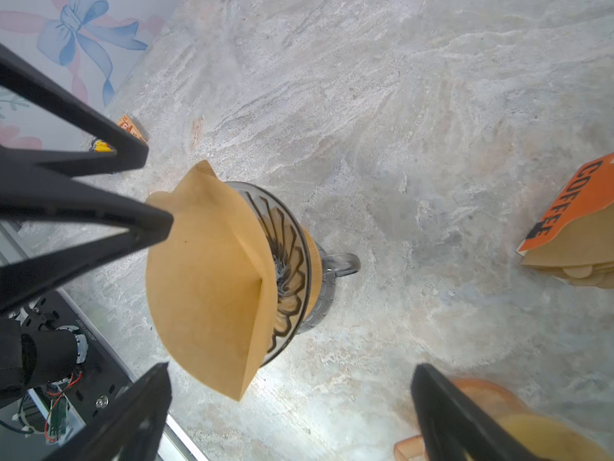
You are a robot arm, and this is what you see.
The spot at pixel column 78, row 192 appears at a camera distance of 3.1 in.
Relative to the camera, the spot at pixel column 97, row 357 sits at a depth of 13.2 in.
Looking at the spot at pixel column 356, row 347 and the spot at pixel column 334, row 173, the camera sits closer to the spot at pixel column 356, row 347.
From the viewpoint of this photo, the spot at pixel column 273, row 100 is 15.3 in away.
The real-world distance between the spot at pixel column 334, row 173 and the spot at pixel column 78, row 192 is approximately 11.5 in.
